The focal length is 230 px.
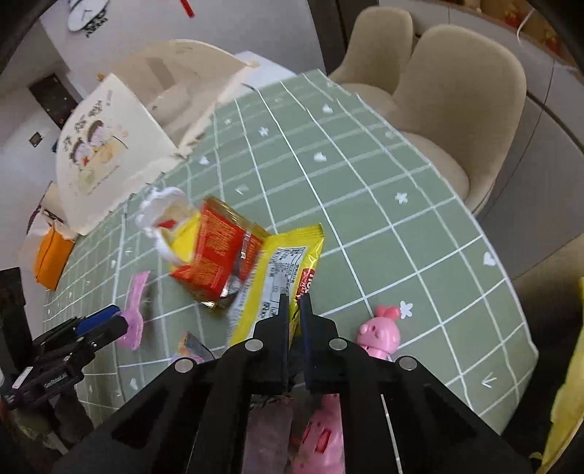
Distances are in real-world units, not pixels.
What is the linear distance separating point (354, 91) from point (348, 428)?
1.15 metres

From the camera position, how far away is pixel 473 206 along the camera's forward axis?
0.46 metres

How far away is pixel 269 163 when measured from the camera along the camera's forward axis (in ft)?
0.86

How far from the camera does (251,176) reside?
261mm

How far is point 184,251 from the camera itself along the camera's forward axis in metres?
0.20

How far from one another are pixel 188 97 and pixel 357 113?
45.9 centimetres

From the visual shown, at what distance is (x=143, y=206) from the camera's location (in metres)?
0.17

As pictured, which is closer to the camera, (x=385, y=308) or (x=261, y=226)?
(x=385, y=308)

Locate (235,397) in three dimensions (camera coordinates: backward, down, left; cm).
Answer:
(-4.9, 4.1, 1.5)

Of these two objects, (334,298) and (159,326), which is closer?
(334,298)

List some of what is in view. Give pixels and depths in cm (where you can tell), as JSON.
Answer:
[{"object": "red wrapper", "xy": [215, 252], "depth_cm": 17.4}, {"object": "yellow snack wrapper", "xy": [288, 263], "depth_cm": 13.8}, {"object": "pink pig toy", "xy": [380, 335], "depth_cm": 13.2}, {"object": "orange pack", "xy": [53, 255]}]

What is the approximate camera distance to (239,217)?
0.19m

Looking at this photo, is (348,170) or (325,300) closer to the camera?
(325,300)

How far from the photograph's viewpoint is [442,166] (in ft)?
1.93

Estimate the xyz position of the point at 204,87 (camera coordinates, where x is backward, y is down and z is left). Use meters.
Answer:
(-0.467, -0.428, 0.238)

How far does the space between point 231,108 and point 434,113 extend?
2.070 ft

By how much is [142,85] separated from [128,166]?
347mm

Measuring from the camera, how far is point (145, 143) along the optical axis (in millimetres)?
313
